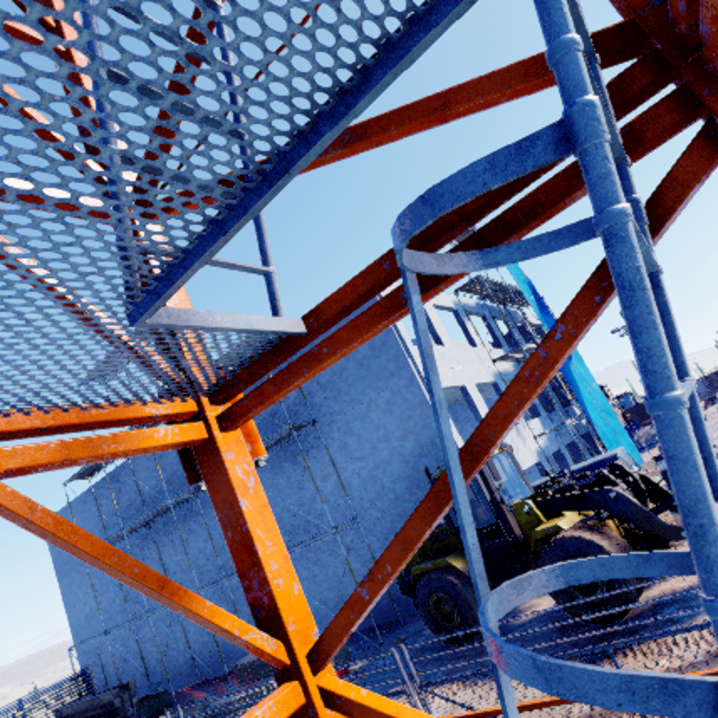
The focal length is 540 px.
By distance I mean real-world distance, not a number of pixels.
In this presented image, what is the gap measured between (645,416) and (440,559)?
5012cm

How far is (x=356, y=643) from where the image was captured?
19.5 meters

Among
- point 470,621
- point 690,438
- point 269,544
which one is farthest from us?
point 470,621

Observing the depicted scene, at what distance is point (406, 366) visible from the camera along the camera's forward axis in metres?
19.6

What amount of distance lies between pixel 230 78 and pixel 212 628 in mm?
2310

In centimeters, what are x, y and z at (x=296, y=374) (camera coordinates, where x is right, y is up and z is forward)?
(-28, -7, 228)

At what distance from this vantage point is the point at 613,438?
29972 mm

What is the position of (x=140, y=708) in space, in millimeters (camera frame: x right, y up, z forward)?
(-9324, -14857, 22046)

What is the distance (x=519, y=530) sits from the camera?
13.7 meters

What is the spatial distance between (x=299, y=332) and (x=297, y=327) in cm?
2

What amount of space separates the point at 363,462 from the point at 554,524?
368 inches

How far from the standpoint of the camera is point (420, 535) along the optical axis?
77.9 inches

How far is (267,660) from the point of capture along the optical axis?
2226 mm

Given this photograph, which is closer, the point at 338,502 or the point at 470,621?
the point at 470,621

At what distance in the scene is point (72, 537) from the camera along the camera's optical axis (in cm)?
181

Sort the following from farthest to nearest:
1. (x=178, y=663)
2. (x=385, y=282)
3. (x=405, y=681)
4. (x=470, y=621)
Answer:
1. (x=178, y=663)
2. (x=470, y=621)
3. (x=405, y=681)
4. (x=385, y=282)

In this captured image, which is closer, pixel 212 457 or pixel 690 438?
pixel 690 438

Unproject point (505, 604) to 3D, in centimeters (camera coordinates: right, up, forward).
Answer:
(38, -65, 143)

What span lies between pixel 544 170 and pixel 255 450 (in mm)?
1818

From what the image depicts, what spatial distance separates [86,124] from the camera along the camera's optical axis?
0.93 meters

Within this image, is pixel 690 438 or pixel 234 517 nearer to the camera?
pixel 690 438

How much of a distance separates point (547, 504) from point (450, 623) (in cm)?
423

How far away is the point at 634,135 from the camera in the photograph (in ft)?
5.31
